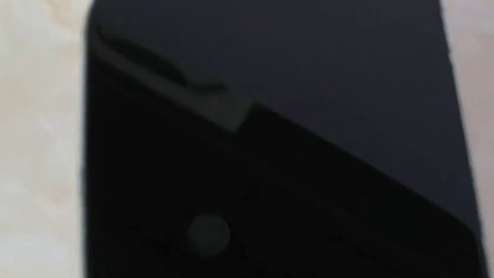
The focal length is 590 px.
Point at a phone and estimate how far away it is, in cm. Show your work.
Position in the image: (276, 139)
Opposite edges: (85, 232), (476, 206)
Span in pixels = √((476 - 85)² + (232 - 206)²) = 392 px
Physical span ≈ 7.0 cm
Depth = focal length · physical span / span in pixels = 590 · 7.0 / 392 = 10.5 cm
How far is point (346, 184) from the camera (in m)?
0.10
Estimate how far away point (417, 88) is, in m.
0.11
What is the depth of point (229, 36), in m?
0.11
